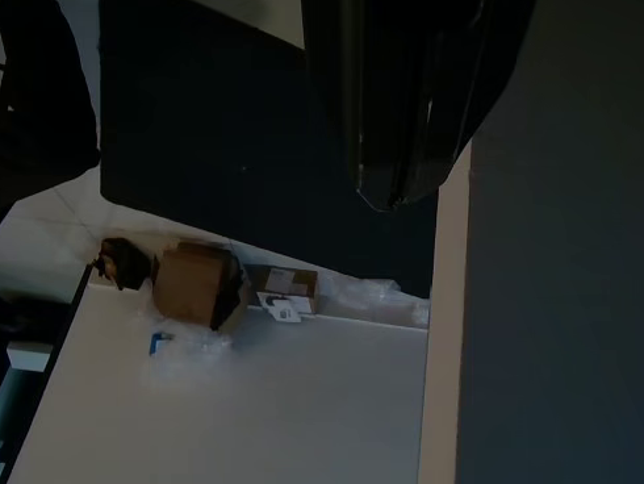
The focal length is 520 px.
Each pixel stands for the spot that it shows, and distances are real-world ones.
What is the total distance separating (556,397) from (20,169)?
0.88 metres

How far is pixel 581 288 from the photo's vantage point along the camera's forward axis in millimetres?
311

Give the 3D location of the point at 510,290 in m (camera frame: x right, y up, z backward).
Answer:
(0.115, -0.029, -0.313)

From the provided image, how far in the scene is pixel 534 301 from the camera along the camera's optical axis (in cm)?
30.8

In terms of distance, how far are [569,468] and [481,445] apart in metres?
0.05

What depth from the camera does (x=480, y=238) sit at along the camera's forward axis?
330 millimetres

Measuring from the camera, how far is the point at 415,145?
0.260ft

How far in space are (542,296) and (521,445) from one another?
8.9 cm

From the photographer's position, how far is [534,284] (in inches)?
12.33

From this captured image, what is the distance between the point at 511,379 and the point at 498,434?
3.2 centimetres

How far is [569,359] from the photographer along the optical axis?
29.1cm

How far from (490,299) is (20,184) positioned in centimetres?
84.5

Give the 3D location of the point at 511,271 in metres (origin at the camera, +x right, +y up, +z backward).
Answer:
(0.117, -0.018, -0.318)

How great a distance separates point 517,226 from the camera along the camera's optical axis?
1.089 ft

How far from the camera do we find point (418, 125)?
76 mm

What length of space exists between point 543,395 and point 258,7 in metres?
0.91

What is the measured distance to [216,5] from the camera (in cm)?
100.9

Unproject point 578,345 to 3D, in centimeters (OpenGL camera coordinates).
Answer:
(15.0, -6.0, -29.5)
